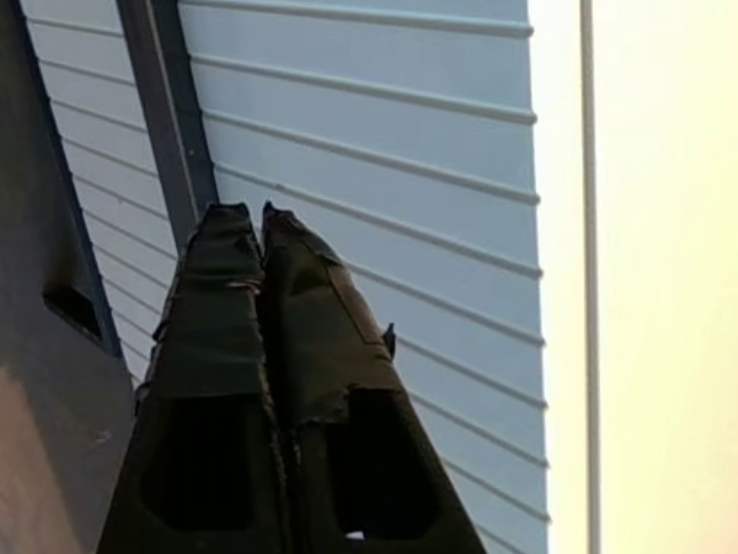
* **point <276, 15> depth:** 267 millimetres
* **point <21, 170> depth:** 568 millimetres
* **point <109, 57> depth:** 348 millimetres
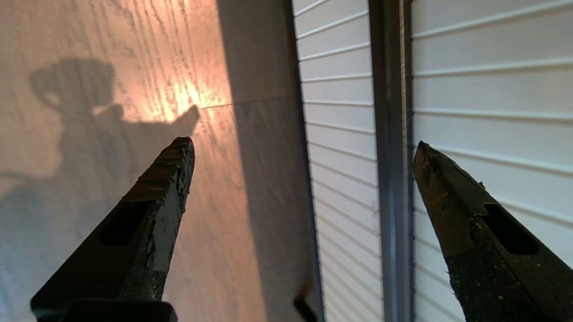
* **point <535, 206> depth:** 140 millimetres
* **point <423, 269> depth:** 208 millimetres
* **point <388, 155> depth:** 205 millimetres
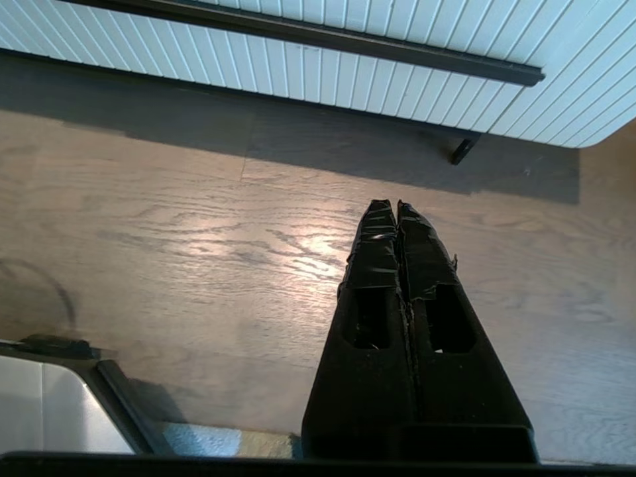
* **point <337, 135> depth:** 691 millimetres
* **point <154, 189> depth:** 665 millimetres
* **point <617, 163> depth:** 690 millimetres
